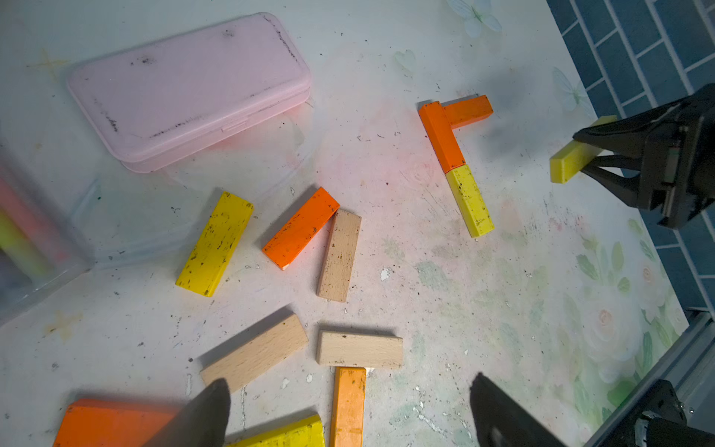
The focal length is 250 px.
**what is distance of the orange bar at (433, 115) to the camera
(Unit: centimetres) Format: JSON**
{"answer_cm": 33.1}

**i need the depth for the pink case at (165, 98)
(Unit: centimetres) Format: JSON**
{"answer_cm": 21.9}

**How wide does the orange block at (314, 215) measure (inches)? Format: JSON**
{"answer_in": 1.1}

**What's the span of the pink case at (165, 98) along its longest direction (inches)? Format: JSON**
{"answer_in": 7.5}

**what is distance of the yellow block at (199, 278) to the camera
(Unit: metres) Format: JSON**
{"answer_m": 0.218}

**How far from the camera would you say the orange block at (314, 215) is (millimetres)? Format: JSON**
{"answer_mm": 259}

